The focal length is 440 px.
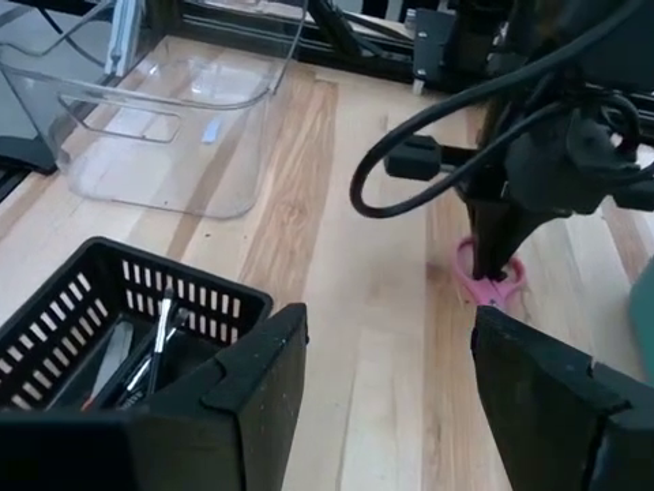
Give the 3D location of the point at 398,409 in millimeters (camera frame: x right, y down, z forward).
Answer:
(43, 99, 263)

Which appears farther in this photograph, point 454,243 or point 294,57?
point 294,57

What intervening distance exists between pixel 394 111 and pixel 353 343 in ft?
0.96

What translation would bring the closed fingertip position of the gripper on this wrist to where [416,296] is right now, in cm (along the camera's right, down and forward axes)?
(5.0, 1.8, 21.2)

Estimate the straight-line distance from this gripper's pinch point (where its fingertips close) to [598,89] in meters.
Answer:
0.17

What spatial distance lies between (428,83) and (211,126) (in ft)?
1.03

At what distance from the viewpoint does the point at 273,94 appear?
0.30 meters

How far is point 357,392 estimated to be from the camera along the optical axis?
268mm

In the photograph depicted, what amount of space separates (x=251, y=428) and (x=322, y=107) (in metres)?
0.44

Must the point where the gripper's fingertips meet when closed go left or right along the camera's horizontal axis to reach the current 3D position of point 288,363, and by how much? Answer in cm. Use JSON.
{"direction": "left", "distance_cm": 2.3}

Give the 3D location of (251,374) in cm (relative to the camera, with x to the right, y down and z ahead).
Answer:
(-1.2, 2.0, 6.9)

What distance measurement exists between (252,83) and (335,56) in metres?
0.11

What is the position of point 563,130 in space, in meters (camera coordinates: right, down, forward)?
(0.117, -0.057, 0.213)

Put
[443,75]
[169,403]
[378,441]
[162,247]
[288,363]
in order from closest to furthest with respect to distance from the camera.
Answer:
[169,403] → [288,363] → [378,441] → [162,247] → [443,75]

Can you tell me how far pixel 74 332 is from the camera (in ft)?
0.82

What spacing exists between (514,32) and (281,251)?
21.1cm

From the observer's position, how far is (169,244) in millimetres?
325

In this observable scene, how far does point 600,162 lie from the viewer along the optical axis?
21.5cm

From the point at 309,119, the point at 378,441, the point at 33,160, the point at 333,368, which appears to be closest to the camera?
the point at 378,441

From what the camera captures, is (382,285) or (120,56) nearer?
(382,285)

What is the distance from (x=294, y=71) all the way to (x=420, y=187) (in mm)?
223

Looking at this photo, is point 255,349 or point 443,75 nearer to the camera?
point 255,349

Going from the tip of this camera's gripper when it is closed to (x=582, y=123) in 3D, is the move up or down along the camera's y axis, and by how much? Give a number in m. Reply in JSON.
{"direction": "up", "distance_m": 0.080}

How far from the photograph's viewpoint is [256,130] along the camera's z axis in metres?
0.30

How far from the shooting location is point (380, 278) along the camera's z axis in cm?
32.7

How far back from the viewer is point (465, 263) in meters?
0.35

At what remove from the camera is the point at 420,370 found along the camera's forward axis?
0.28 metres
